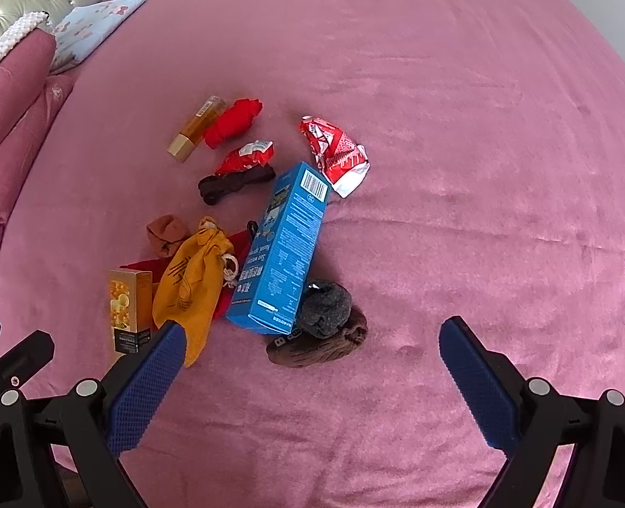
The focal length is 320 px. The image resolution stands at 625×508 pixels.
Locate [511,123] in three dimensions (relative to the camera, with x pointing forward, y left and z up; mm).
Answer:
(378, -302, 192)

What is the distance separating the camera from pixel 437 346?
0.295 m

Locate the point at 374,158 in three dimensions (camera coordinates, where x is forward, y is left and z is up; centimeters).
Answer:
(38.7, -7.9, 12.2)

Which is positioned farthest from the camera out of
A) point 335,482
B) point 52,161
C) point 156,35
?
point 156,35

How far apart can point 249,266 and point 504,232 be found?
289 mm

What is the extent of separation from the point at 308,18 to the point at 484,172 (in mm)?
503

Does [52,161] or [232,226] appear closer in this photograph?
[232,226]

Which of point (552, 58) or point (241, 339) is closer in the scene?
point (241, 339)

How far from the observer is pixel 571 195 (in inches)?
12.72

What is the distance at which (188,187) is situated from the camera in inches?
16.66

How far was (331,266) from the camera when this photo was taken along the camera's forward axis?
344mm

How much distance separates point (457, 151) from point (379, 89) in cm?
15.9

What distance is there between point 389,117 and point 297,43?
0.272m

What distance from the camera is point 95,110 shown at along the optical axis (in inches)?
21.78

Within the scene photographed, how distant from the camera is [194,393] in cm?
30.6

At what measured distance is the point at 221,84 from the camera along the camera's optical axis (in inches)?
19.49

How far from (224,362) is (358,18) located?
668mm

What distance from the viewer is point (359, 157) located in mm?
373

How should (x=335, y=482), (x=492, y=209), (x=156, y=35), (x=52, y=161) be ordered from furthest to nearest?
(x=156, y=35) > (x=52, y=161) > (x=492, y=209) > (x=335, y=482)

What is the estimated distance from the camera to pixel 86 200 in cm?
45.2

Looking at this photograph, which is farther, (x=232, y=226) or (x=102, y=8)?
(x=102, y=8)

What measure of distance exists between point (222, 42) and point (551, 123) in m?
0.660

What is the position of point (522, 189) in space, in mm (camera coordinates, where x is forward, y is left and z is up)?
(339, -273, 79)
